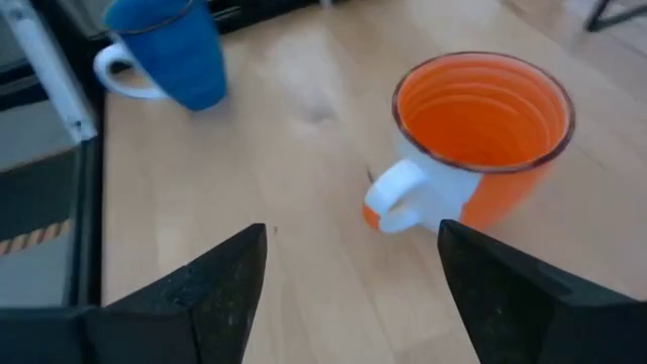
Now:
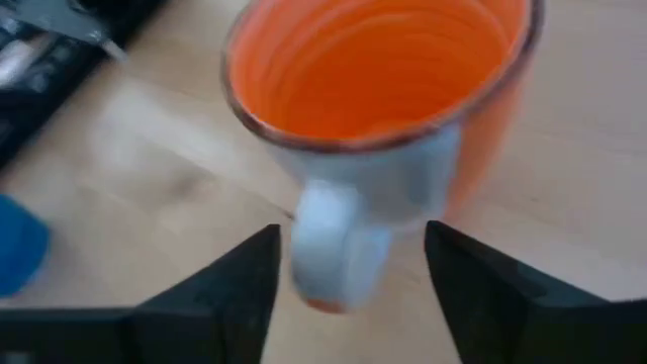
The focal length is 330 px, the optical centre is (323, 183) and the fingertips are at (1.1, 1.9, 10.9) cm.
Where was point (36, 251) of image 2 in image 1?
[219, 95]
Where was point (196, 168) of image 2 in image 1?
[331, 110]
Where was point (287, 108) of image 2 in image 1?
[415, 117]
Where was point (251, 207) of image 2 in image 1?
[351, 157]
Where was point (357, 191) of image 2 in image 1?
[424, 177]
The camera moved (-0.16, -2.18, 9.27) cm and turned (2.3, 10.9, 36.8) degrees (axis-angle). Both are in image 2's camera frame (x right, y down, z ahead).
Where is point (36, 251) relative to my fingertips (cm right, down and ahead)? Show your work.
Match in image 1: (219, 95)
Lens distortion: small
Without the rotation = (219, 95) rotated by (-2.3, -10.9, -36.8) degrees = (118, 208)
Parallax in x = 118 - 36 = 82 px
Pixels from centre = 118 - 323 = -205 px
Depth = (focal length * move right - pixels from centre * move ahead) / parallax = (330 * (-0.16) - (-205) * 9.27) / 82 = (-52.8 - (-1900.35)) / 82 = 1847.55 / 82 = 22.5 cm
Right of the camera ≈ -19.8 cm
Down from the camera ≈ 4.7 cm
From the fingertips = (right, down, depth) - fingertips = (-19.8, 4.7, 22.5) - (1.1, 1.9, 10.9) = (-20.9, 2.8, 11.6) cm
Between the fingers? no
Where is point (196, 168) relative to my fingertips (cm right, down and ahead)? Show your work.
Match in image 1: (331, 110)
Lens distortion: small
Without the rotation = (331, 110) rotated by (-2.3, -10.9, -36.8) degrees = (230, 151)
Parallax in x = 230 - 196 = 34 px
Pixels from centre = 230 - 323 = -93 px
Depth = (focal length * move right - pixels from centre * move ahead) / parallax = (330 * (-0.16) - (-93) * 9.27) / 34 = (-52.8 - (-862.11)) / 34 = 809.31 / 34 = 23.8 cm
Right of the camera = (x - centre x) * depth / focal length = (196 - 323) * 23.8 / 330 = -9.2 cm
Down from the camera = (y - centre y) * depth / focal length = (168 - 183) * 23.8 / 330 = -1.1 cm
From the fingertips = (right, down, depth) - fingertips = (-9.2, -1.1, 23.8) - (1.1, 1.9, 10.9) = (-10.3, -3.0, 12.9) cm
Between the fingers? no
